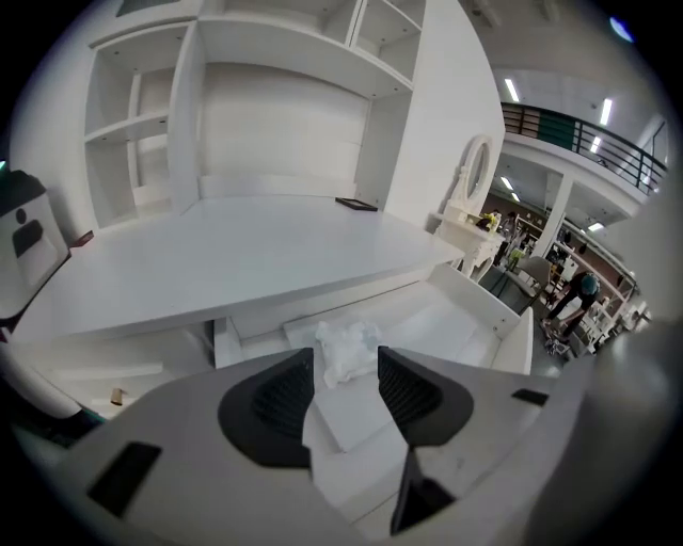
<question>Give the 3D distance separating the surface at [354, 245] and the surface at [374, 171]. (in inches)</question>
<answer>21.7 in</answer>
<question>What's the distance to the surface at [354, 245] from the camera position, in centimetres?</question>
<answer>28.0 cm</answer>
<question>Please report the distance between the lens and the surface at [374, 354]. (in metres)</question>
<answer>0.212 m</answer>
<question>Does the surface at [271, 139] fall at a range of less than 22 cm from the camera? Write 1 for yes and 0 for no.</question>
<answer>0</answer>
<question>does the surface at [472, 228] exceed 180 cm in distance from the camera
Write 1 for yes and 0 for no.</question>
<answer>0</answer>
